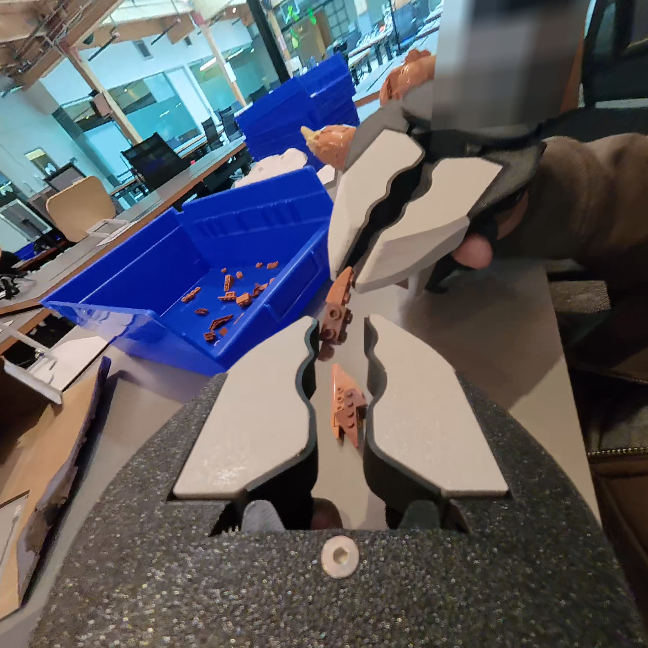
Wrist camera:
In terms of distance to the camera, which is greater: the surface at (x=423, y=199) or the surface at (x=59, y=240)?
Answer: surface at (x=59, y=240)
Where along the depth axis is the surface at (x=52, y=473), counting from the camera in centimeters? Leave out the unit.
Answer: 30.5
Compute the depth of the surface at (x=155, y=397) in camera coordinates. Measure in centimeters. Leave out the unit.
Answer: 33.0
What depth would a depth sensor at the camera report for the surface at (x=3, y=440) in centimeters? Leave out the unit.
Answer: 39.2
